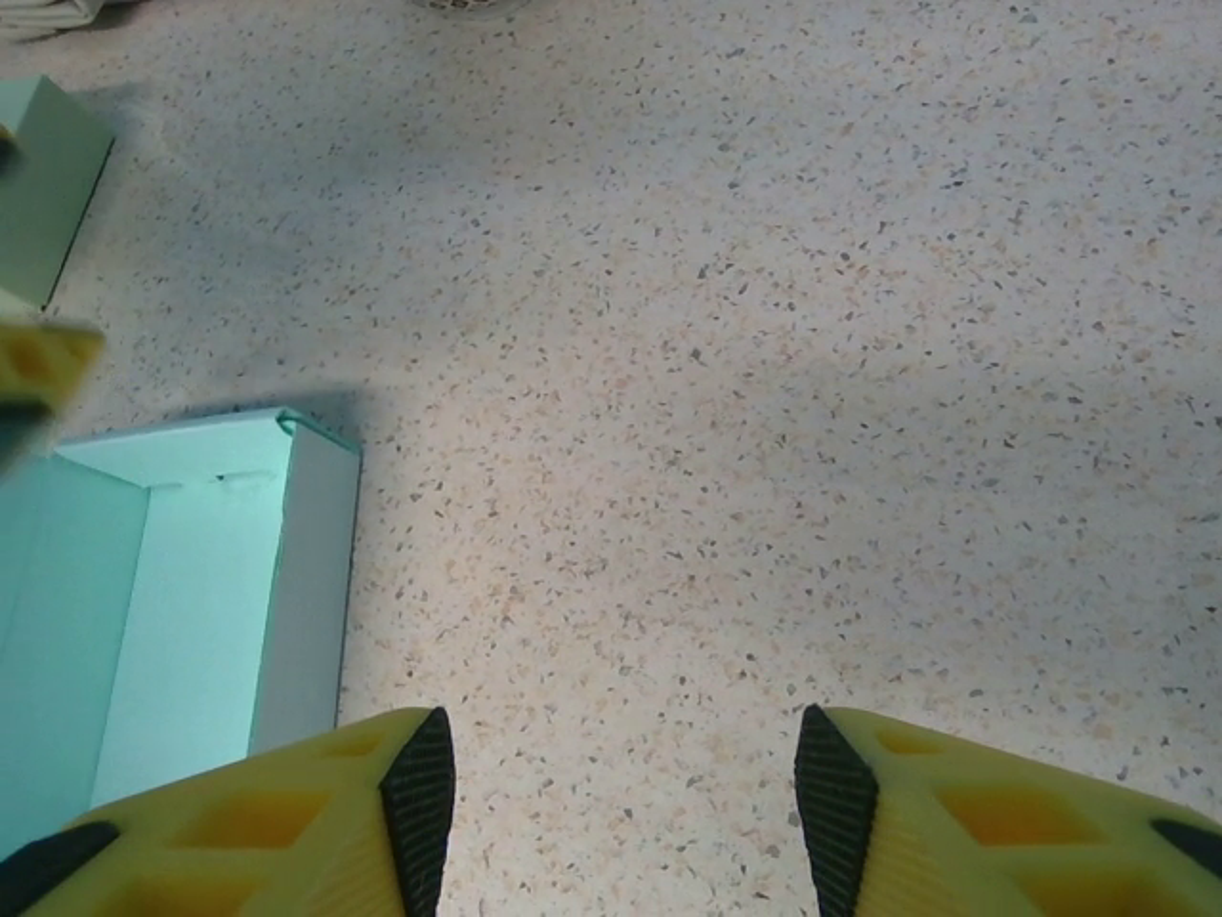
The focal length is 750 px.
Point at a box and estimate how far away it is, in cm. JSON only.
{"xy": [52, 144], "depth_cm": 35.5}
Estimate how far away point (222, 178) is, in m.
0.35
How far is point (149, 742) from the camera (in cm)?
26.7
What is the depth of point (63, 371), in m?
0.17
